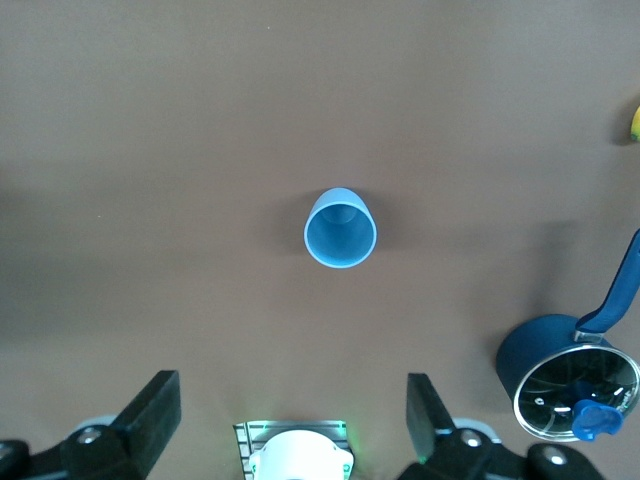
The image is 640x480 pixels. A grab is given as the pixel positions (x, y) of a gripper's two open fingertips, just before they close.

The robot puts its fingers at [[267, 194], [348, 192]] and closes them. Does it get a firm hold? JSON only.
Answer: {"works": false, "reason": "finger_hits_object"}

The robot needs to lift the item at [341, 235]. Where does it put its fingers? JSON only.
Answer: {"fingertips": [[300, 230], [379, 226]]}

